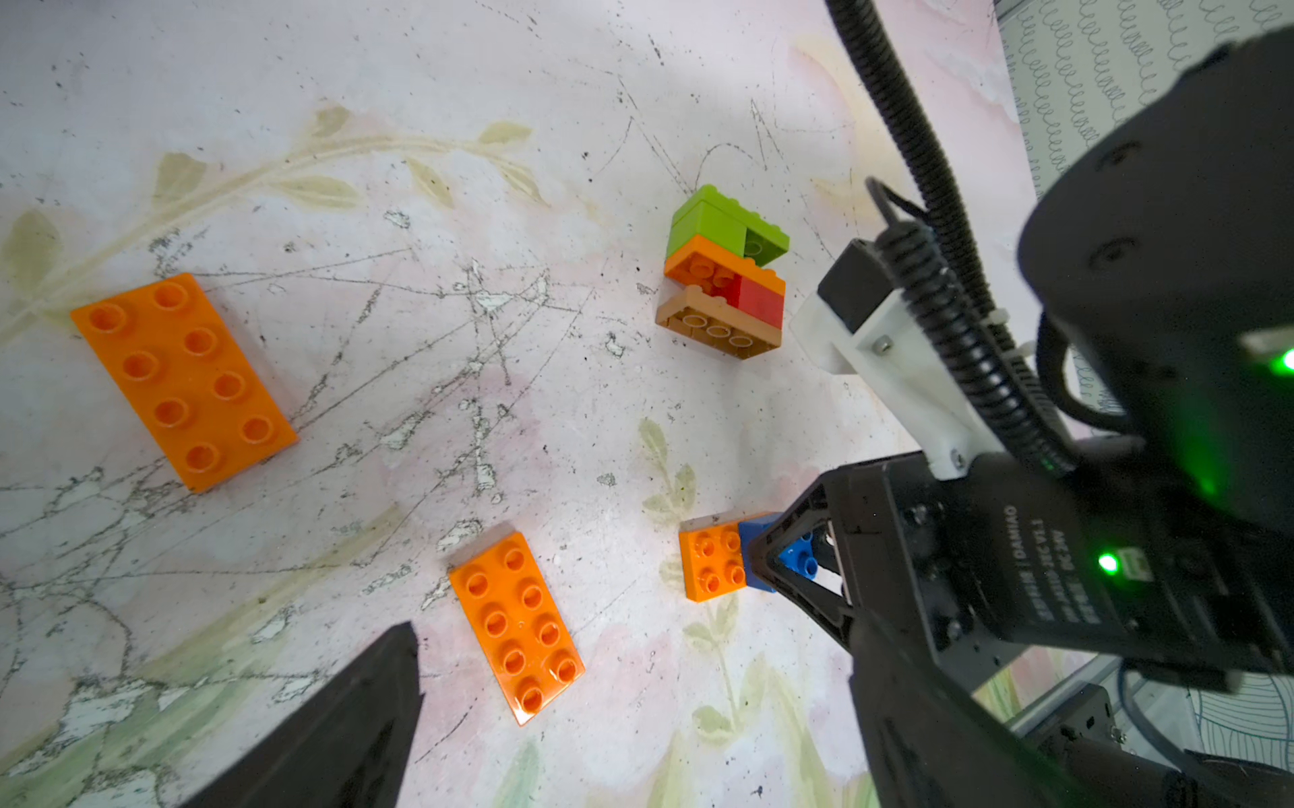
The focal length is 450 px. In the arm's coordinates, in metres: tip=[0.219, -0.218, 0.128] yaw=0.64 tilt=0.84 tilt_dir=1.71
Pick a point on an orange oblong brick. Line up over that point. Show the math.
Orange oblong brick: pixel (501, 587)
Where the gripper would land: (514, 583)
Error right in the image ≈ -0.005 m
Error up in the image ≈ -0.001 m
Image right, in the arm's axes = (cos(yaw), sin(yaw)) = (cos(0.64), sin(0.64)) = (0.802, 0.597)
Image up, in the arm's axes = (-sin(yaw), cos(yaw)) = (-0.597, 0.802)
Move = error right × image right + error up × image up = -0.005 × (0.802, 0.597) + (-0.001) × (-0.597, 0.802) = (-0.003, -0.004) m
Target = tip + move = (0.219, -0.218) + (-0.003, -0.004) = (0.216, -0.222) m
Length of the move = √((-0.003)² + (-0.004)²) = 0.005 m
Lined up already (within 0.02 m)? 0.005 < 0.02, so yes
